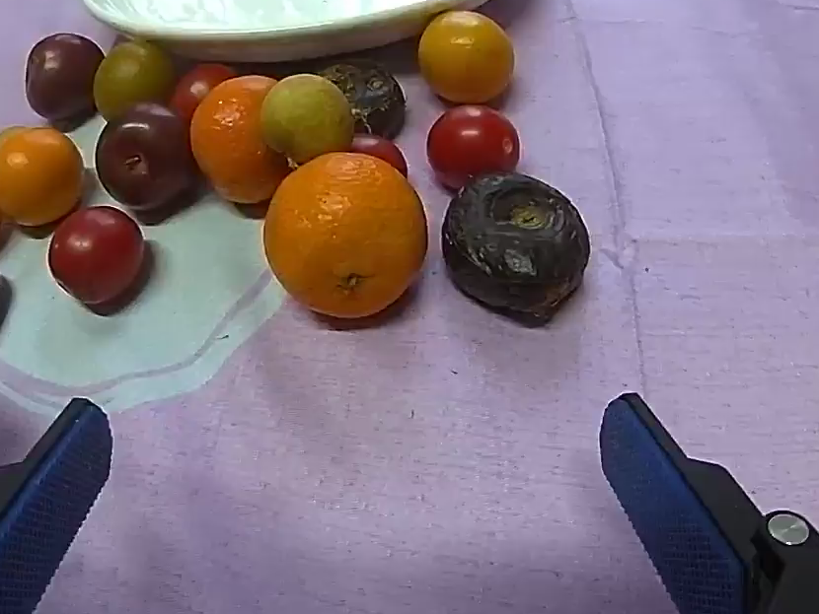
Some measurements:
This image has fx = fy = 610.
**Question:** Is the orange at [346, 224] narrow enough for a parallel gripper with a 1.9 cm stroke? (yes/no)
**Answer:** no

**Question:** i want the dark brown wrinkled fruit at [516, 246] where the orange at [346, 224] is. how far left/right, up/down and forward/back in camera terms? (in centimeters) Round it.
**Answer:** left: 5 cm / up: 1 cm / back: 1 cm

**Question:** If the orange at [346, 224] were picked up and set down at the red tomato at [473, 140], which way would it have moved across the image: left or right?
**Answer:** right

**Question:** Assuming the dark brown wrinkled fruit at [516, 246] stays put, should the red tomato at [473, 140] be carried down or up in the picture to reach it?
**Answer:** down

